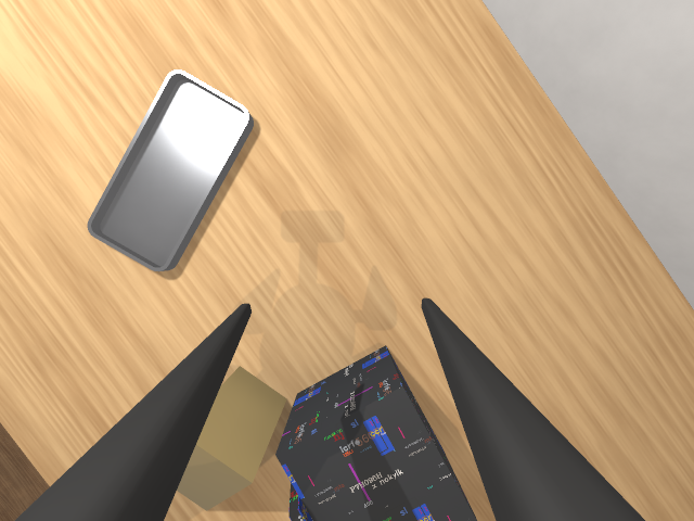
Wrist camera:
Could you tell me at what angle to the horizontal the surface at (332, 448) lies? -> 0 degrees
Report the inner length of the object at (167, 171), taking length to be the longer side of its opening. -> 0.15 metres
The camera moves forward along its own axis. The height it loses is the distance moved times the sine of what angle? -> 88 degrees
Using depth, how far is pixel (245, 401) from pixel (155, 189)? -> 0.19 metres
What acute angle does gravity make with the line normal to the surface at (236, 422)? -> 90 degrees
